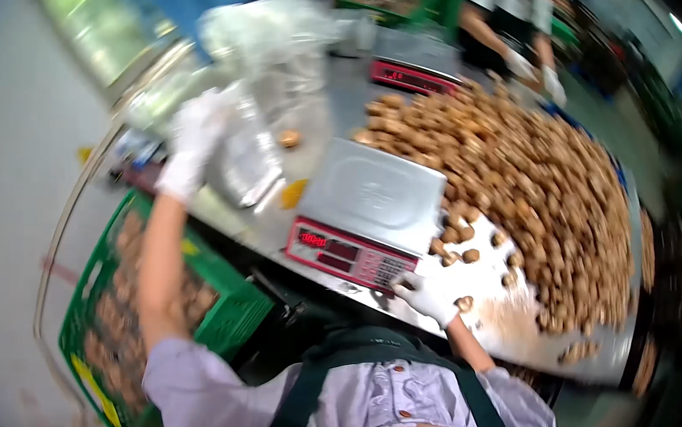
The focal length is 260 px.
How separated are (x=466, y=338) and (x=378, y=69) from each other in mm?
842

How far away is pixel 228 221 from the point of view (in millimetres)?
671

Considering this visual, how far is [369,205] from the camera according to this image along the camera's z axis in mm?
566

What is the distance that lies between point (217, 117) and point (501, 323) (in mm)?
799

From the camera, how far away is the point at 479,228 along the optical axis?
0.637 m

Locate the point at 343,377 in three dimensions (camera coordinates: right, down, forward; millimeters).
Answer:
(5, 191, 261)

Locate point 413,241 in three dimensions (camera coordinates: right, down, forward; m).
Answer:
(0.159, 0.062, 0.555)

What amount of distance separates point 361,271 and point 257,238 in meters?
0.278

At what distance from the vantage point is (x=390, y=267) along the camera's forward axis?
0.564 meters

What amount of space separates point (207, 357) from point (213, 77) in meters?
0.541

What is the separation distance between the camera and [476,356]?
14.45 inches

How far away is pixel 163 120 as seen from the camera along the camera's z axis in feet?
1.134

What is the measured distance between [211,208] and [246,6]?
0.549 meters

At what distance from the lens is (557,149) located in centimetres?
51.9

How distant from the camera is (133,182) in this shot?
29.33 inches

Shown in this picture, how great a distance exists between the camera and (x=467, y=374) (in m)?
0.264

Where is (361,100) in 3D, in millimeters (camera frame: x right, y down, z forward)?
(76, -404, 874)

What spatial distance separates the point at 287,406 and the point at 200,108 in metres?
0.423
